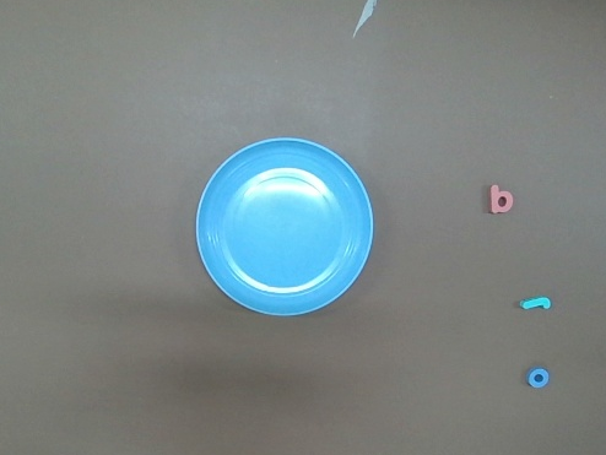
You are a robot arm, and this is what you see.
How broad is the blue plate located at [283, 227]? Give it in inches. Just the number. 7.9
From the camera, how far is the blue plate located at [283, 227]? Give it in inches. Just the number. 21.5
